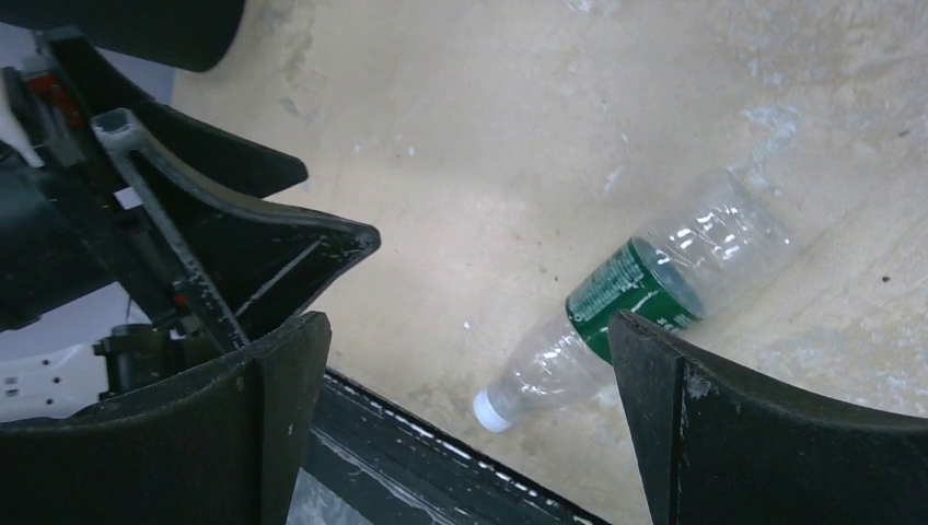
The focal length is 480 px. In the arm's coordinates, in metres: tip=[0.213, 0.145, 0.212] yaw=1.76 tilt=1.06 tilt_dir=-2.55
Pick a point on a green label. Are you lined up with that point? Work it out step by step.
Green label: pixel (623, 287)
Spot straight below the gripper: (644, 300)
Error right in the image ≈ 0.006 m (measured in the arm's xy plane; from this camera angle, the point appears left of the landing spot)
Error up in the image ≈ 0.009 m
Image right, in the arm's axes = (cos(yaw), sin(yaw)) = (cos(1.76), sin(1.76)) = (-0.188, 0.982)
Image up, in the arm's axes = (-sin(yaw), cos(yaw)) = (-0.982, -0.188)
Move = error right * image right + error up * image up = 0.006 * (-0.188, 0.982) + 0.009 * (-0.982, -0.188) = (-0.010, 0.004) m
Goal = tip + move = (0.213, 0.145) + (-0.010, 0.004) = (0.203, 0.149) m
Distance to move = sqrt((-0.010)^2 + 0.004^2) = 0.011 m
Lined up (within 0.02 m)? 0.011 < 0.02, so yes
